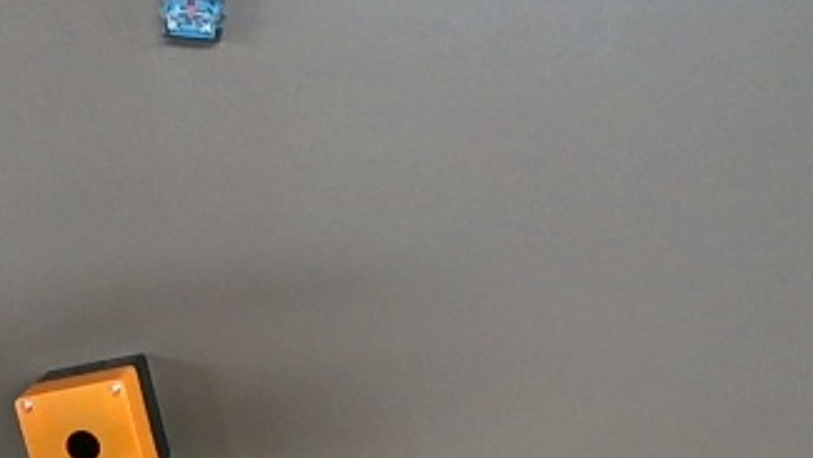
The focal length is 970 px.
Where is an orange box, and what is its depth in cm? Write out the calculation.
Location: (88, 421)
Edges: (28, 450), (159, 419)
Apparent size = sqrt((159 - 28)^2 + (450 - 419)^2) = 135 px
Actual size ≈ 8.5 cm
Distance from the camera = focal length * actual size / apparent size = 970 * 8.5 / 135 = 61.1 cm
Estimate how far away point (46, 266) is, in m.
0.659
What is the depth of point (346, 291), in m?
0.654
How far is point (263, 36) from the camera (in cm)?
62.7
